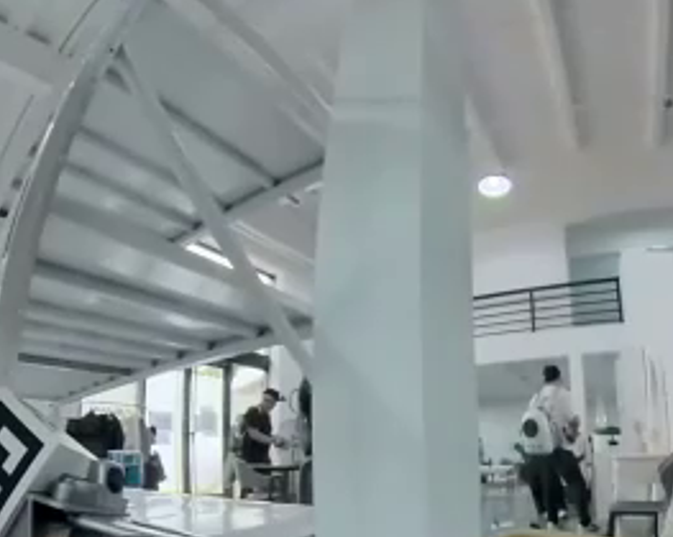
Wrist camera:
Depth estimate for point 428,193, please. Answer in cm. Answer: About 69.1 cm.
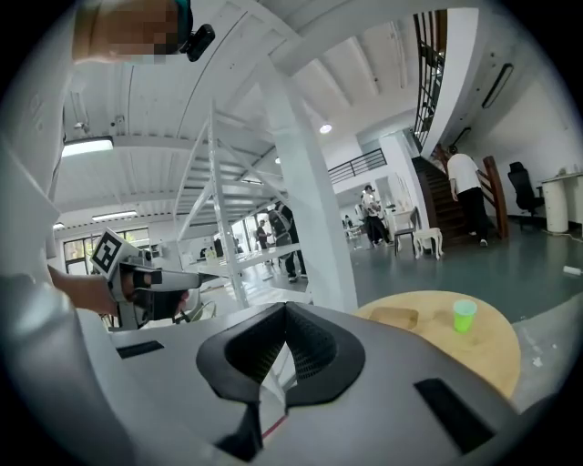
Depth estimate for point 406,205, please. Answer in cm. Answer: About 241.1 cm.
